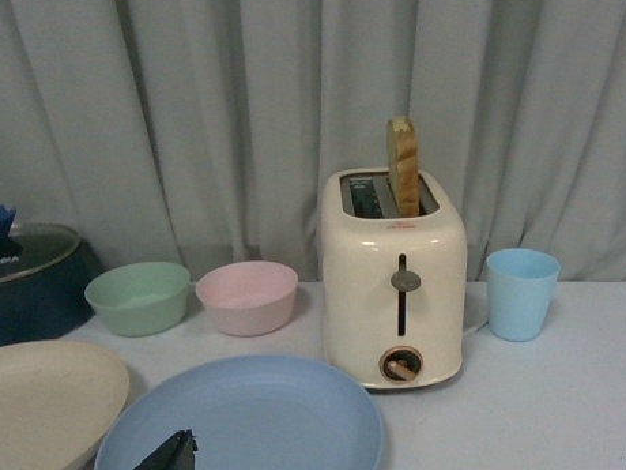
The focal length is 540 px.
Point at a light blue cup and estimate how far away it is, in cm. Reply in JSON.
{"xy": [519, 289], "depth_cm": 55.7}
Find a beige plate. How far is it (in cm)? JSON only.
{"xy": [11, 418], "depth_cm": 49.6}
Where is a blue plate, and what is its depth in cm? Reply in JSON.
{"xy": [289, 432], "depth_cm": 47.2}
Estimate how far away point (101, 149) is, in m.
0.605
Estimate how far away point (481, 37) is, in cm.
52.6
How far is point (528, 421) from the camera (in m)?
0.485
